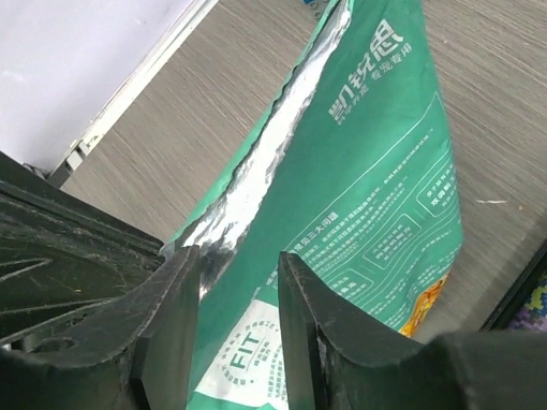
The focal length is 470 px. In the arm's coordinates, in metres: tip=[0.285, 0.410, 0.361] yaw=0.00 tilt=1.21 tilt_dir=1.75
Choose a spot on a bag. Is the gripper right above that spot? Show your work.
Bag: at (366, 162)
Spot straight below the gripper: (234, 258)
Offset right in the picture ≈ 0.037 m
Offset up in the picture ≈ 0.044 m
Picture right, in the arm's axes = (cos(yaw), sin(yaw)) = (cos(0.00), sin(0.00)) = (1.000, 0.000)
Picture up, in the arm's axes = (-sin(yaw), cos(yaw)) = (0.000, 1.000)
Move = offset right × picture right + offset up × picture up = 0.037 × (1.000, 0.000) + 0.044 × (0.000, 1.000) = (0.037, 0.044) m
Goal = tip + move = (0.285, 0.410) + (0.037, 0.044) = (0.322, 0.454) m
Distance to move = √(0.037² + 0.044²) = 0.057 m
Lined up (within 0.02 m)? 0.057 ≥ 0.02, so no
